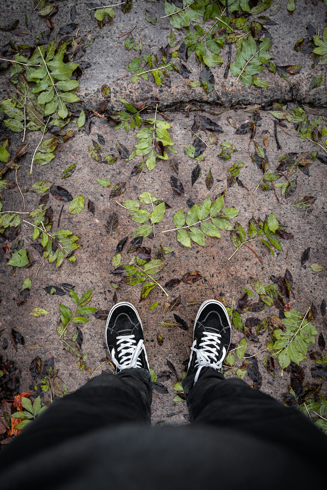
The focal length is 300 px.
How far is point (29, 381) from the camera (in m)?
0.768
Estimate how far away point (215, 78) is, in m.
0.756
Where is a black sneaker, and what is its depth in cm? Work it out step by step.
Pixel: (210, 337)
Opposite edges: (195, 382), (217, 301)
Size in the image = √((217 − 195)² + (382 − 301)²) = 84 px
Real size ≈ 21.0 cm
Depth = focal length × real size ÷ size in the image = 300 × 21.0 ÷ 84 = 75.0 cm
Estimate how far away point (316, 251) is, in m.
0.780
